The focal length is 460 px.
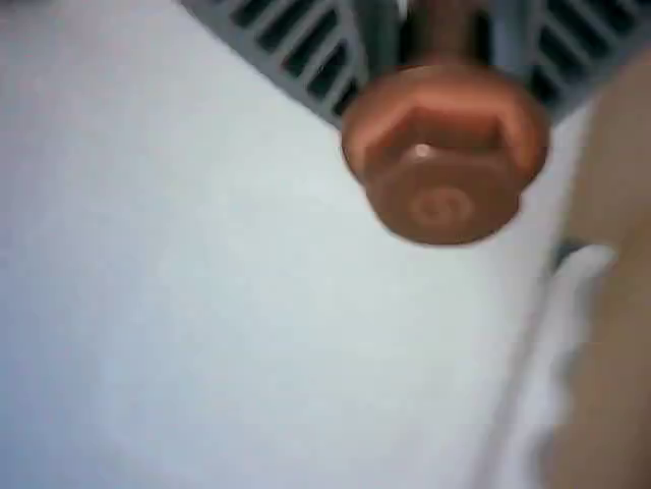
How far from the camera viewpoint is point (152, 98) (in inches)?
6.55

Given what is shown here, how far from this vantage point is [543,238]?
0.166 metres

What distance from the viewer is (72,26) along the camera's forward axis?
6.35 inches

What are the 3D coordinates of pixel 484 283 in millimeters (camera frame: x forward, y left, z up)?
(175, -64, -17)

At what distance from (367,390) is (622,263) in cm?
10.9

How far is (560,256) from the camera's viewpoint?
167mm

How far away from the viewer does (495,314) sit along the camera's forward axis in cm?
17.9

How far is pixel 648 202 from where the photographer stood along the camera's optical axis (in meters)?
0.155

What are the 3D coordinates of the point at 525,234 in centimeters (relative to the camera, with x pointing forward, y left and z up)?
(16.6, -7.5, 0.1)

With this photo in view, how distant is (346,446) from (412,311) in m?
0.077

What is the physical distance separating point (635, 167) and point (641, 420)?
4.18 inches

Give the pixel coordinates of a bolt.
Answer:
(442, 153)

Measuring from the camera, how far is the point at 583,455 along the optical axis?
0.197 meters

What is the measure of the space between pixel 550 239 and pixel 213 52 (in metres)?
0.135

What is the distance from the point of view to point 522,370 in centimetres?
18.7
